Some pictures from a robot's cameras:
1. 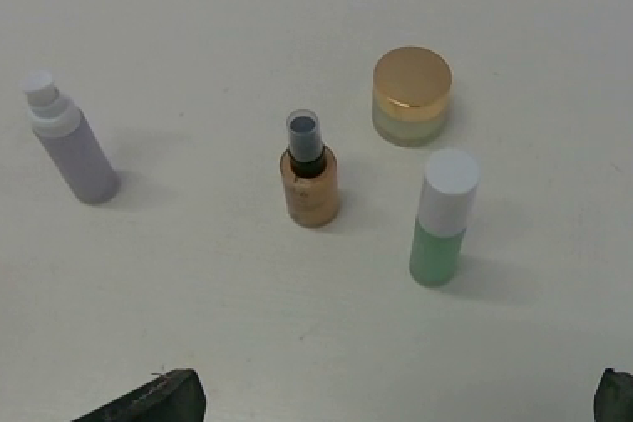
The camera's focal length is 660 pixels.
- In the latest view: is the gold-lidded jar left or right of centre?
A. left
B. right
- B
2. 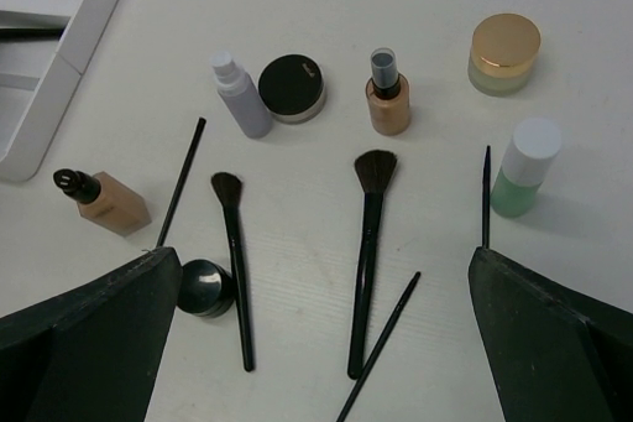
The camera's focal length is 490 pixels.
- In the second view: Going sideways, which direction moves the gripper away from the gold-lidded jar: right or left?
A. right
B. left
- B
